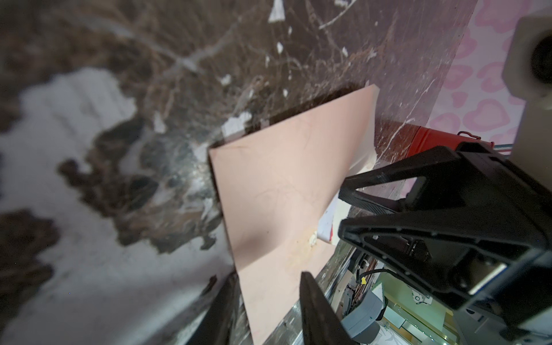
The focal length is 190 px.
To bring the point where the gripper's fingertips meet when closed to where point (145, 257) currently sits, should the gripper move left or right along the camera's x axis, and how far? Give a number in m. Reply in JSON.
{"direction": "left", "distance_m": 0.036}

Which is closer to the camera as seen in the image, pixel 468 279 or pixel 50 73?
pixel 50 73

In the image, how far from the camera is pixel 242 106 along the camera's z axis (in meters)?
0.06

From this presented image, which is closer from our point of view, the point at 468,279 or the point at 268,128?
the point at 268,128

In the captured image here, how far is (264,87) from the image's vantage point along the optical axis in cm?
6.7

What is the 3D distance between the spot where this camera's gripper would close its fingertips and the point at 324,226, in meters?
0.08

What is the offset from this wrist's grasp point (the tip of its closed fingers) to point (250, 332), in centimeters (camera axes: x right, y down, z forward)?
(-1.2, 5.6, 4.4)

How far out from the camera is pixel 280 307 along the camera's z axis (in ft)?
0.52

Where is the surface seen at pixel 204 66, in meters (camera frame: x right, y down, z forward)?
(-0.017, -0.026, 0.050)

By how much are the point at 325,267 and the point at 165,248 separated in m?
0.22

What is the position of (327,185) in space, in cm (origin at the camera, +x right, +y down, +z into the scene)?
(4.2, 0.9, 13.7)

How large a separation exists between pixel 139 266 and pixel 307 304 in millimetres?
62

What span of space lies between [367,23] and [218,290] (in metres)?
0.15

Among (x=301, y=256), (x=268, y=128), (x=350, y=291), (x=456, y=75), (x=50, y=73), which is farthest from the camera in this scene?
(x=456, y=75)

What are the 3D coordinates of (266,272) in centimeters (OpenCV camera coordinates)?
(-0.1, 5.8, 11.9)

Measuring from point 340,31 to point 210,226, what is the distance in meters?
0.10

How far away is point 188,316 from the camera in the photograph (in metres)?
0.08

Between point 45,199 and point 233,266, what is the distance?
7.1cm

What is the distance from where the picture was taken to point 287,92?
0.08 m

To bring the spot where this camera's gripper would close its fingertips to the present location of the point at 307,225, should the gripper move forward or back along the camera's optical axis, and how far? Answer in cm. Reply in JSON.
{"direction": "forward", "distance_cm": 4.3}

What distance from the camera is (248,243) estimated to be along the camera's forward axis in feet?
0.30

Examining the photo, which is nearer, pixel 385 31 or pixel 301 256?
pixel 385 31

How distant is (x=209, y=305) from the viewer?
9.0 centimetres

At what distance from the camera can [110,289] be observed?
0.175 ft

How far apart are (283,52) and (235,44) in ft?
0.07

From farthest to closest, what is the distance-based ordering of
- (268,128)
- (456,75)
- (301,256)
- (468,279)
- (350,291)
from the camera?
(456,75) → (350,291) → (301,256) → (468,279) → (268,128)

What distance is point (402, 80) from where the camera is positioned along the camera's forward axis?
0.18 m
